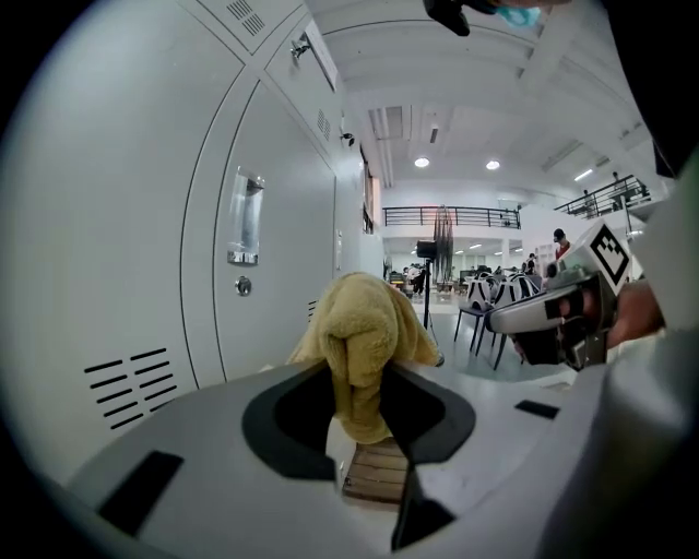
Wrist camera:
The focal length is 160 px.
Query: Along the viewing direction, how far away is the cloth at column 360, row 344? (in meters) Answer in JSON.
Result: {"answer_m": 0.08}
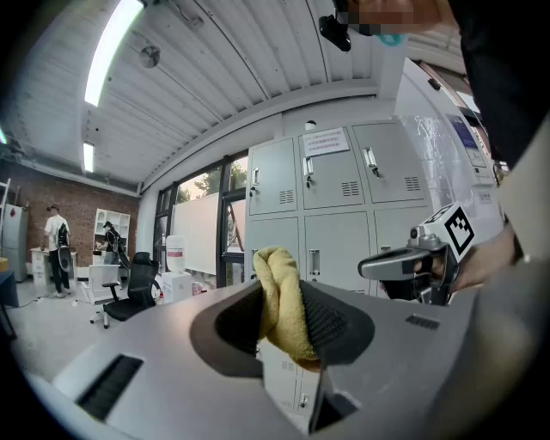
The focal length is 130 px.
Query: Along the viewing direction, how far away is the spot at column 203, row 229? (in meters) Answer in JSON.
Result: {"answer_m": 1.90}
